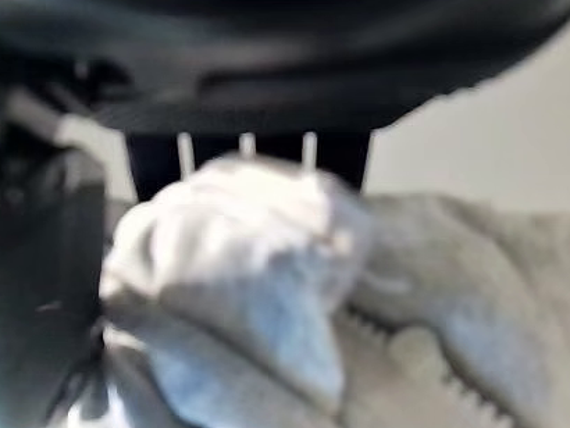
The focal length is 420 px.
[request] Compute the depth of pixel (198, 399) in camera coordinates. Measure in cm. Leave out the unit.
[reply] 7.5
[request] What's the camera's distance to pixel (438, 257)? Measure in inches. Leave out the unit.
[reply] 3.4
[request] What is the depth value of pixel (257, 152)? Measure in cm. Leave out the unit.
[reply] 10.2
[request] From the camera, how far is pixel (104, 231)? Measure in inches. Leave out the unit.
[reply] 3.1
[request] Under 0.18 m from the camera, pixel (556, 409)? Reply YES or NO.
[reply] YES
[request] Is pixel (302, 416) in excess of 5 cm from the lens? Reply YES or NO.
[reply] YES
